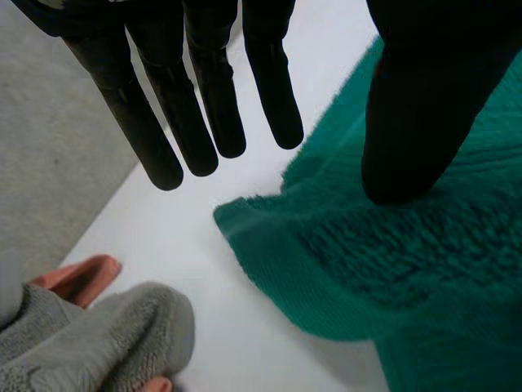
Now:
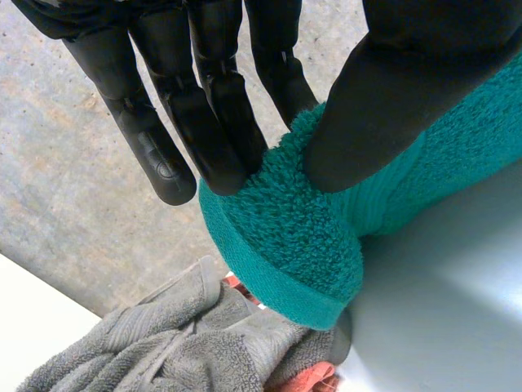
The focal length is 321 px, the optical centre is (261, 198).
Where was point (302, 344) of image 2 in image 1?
[128, 359]
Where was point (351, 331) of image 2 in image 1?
[194, 325]
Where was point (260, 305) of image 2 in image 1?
[90, 306]
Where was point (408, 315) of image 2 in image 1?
[257, 297]
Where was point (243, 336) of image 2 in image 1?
[34, 370]
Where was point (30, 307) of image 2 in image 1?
out of view
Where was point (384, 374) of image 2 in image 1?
[233, 375]
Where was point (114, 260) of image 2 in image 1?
out of view
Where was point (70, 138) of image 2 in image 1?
out of view
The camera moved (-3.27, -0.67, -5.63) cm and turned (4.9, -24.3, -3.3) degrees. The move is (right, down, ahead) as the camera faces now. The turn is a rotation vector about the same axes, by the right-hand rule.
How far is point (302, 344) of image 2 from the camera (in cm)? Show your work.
Match in image 1: (128, 359)
Lens distortion: small
Corrected for the turn = (128, 359) rotated by (-4.9, 24.3, 3.3) degrees = (259, 376)
Shift in x = 259 - 302 = -43 px
Pixels from centre = 259 - 261 = -2 px
Depth = (focal length * move right - pixels from centre * move ahead) / shift = (321 * (-3.27) - (-2) * (-5.63)) / (-43) = (-1049.67 - 11.26) / (-43) = -1060.93 / (-43) = 24.7 cm
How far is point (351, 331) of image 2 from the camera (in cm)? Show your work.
Match in image 1: (194, 325)
Lens distortion: small
Corrected for the turn = (194, 325) rotated by (-4.9, 24.3, 3.3) degrees = (324, 358)
Shift in x = 324 - 351 = -27 px
Pixels from centre = 324 - 261 = 63 px
Depth = (focal length * move right - pixels from centre * move ahead) / shift = (321 * (-3.27) - 63 * (-5.63)) / (-27) = (-1049.67 - (-354.69)) / (-27) = -694.98 / (-27) = 25.7 cm
